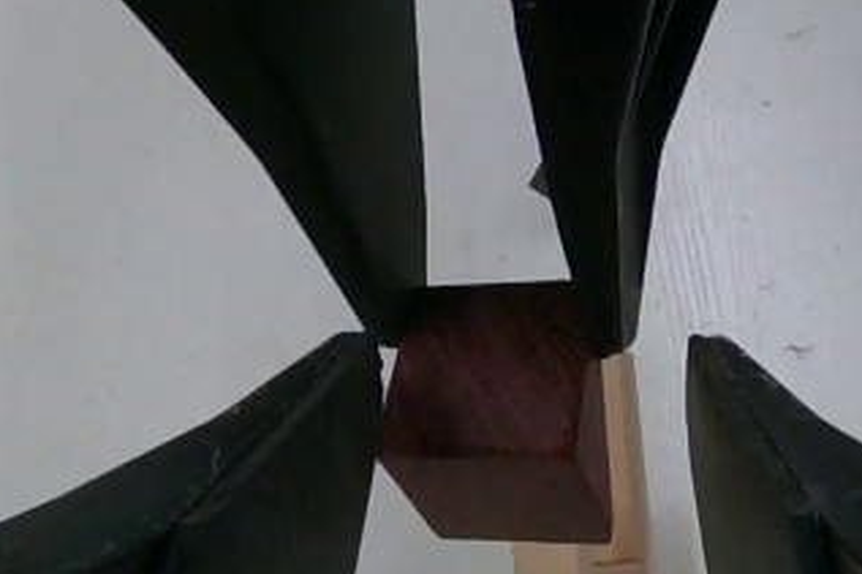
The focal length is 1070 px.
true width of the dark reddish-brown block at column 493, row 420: 31 mm
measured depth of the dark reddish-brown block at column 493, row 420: 147 mm
